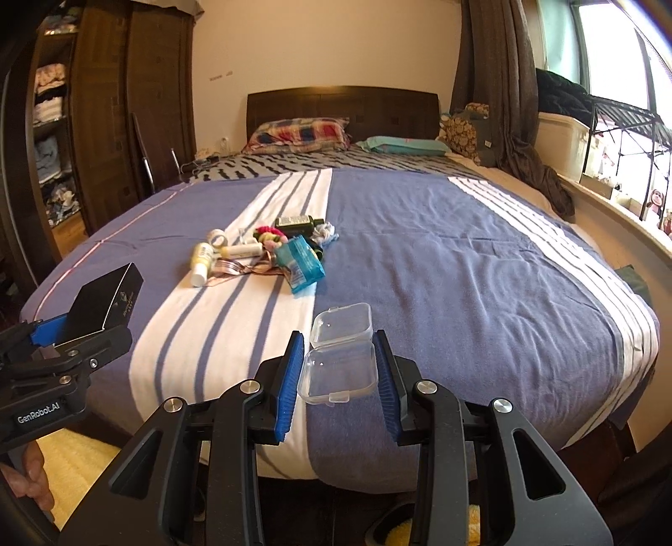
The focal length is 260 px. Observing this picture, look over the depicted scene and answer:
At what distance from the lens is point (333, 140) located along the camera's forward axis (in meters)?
1.401

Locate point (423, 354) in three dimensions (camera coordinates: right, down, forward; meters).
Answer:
(0.079, 0.069, 0.213)

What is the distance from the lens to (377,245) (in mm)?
387

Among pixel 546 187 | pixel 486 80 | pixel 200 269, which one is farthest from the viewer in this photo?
pixel 486 80

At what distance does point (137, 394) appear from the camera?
0.641ft

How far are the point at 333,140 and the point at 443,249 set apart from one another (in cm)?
129.5

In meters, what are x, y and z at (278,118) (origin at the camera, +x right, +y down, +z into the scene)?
(-0.421, -1.175, 1.636)

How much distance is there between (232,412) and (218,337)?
19.5cm

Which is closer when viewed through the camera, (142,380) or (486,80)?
(142,380)

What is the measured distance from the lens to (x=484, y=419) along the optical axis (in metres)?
0.059

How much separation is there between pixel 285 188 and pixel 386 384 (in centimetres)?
71.7

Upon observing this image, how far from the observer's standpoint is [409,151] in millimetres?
1388

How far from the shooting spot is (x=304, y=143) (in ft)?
4.668

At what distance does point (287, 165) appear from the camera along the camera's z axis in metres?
1.113

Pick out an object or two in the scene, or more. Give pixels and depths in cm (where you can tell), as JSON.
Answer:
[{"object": "opened clear plastic case", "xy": [338, 370]}, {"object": "bed", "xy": [461, 261], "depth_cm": 34.2}, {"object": "blue packet", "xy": [303, 263], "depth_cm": 29.2}]

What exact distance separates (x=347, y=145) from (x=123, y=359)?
1540mm

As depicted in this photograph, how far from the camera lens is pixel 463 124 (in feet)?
4.338

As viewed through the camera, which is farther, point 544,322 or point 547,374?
point 544,322
